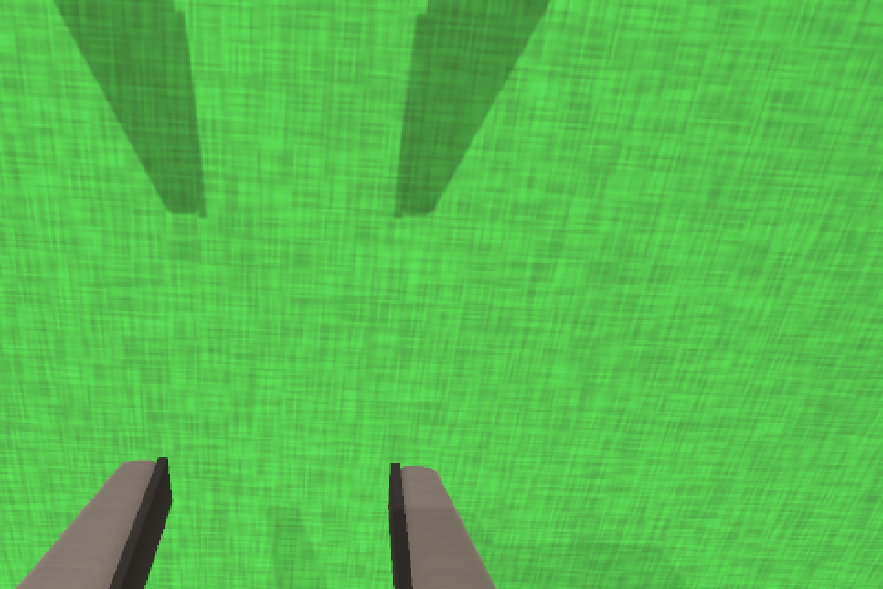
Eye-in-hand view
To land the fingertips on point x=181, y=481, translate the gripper 1 inch left, 2 inches down and 2 inches forward.
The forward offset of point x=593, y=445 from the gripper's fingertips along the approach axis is 2 inches.
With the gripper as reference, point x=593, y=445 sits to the right.
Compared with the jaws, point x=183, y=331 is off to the left.
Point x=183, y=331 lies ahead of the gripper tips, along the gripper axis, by 2 inches.
